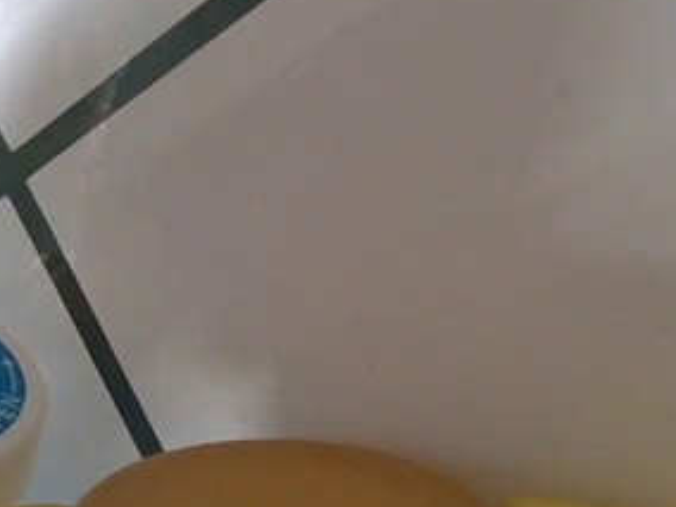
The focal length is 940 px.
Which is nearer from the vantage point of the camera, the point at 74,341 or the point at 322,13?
the point at 322,13

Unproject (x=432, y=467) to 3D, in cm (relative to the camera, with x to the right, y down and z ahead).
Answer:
(1.0, 2.3, 10.2)

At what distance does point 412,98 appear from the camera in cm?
9.4

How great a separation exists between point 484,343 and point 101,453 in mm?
55

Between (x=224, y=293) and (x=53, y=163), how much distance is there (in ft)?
0.09

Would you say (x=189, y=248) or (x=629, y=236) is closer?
(x=629, y=236)

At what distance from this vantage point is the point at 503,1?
8.8 centimetres

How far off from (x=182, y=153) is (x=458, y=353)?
0.04 meters

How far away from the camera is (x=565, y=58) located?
8.7 cm

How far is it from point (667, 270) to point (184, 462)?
0.05 metres

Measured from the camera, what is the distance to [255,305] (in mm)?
107

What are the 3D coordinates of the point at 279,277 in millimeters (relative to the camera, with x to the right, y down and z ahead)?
(-7, 3, 105)

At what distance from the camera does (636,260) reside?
0.291 feet

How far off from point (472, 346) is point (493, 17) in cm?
3.3

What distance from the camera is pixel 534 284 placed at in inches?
3.67

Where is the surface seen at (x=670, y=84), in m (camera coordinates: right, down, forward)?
(0.029, -0.015, 0.084)

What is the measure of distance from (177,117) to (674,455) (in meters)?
0.06

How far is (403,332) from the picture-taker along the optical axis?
0.10m

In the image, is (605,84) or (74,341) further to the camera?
(74,341)

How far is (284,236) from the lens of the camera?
10.4 centimetres

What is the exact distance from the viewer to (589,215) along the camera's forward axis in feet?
0.29
